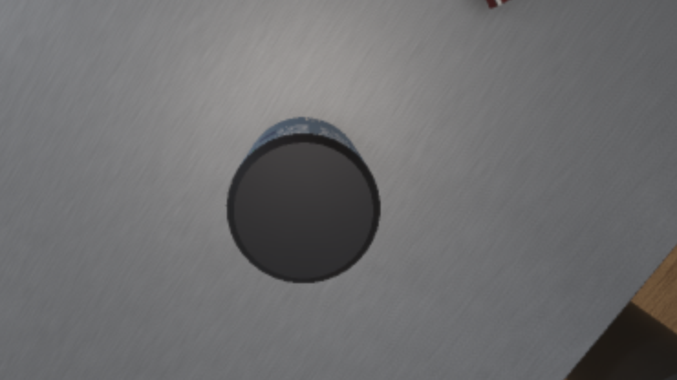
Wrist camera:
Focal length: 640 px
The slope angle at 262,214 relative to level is 0 deg.
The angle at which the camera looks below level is 79 deg.
